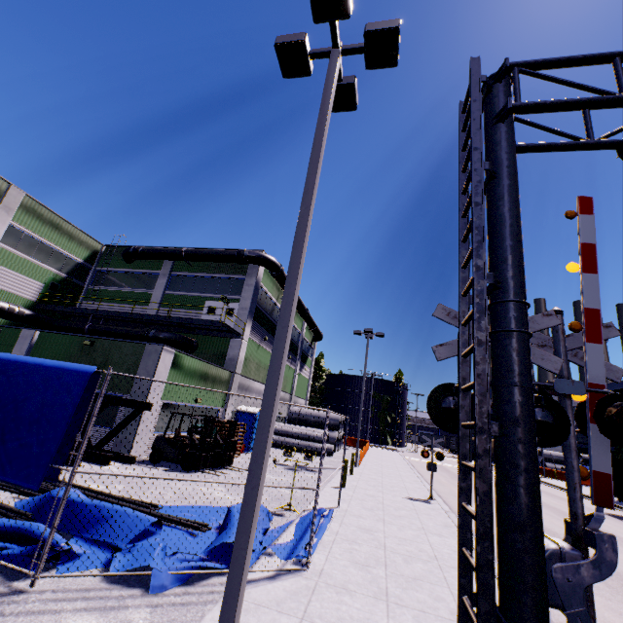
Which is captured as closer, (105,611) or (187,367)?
(105,611)

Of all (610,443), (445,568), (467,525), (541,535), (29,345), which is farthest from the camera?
(29,345)

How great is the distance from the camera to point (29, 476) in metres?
4.91

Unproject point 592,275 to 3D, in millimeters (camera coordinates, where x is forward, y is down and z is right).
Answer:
(5430, -619, 4895)

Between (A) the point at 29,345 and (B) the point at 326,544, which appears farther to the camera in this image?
(A) the point at 29,345

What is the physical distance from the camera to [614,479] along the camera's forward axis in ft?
71.5

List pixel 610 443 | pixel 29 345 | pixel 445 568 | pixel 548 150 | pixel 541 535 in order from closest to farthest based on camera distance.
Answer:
pixel 541 535
pixel 610 443
pixel 548 150
pixel 445 568
pixel 29 345

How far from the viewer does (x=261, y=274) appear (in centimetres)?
2534

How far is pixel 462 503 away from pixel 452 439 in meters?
65.5

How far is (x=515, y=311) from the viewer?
3979 mm

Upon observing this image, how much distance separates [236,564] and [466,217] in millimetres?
5836

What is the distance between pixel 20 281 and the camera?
907 inches

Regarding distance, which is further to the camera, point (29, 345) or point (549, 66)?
point (29, 345)

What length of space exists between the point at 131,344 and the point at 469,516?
52.4ft

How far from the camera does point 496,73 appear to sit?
530 cm

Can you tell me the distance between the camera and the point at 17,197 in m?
22.2

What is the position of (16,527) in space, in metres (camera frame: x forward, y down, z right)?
(5.35, 3.70, -5.08)

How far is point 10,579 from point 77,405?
8.26 feet

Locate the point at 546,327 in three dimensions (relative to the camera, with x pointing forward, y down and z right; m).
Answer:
(4.54, 0.23, 3.43)

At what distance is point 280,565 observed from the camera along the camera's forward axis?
20.1 ft

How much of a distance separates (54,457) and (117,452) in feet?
31.3

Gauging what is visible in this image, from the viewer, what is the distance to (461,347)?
452 centimetres

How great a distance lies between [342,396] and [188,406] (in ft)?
157
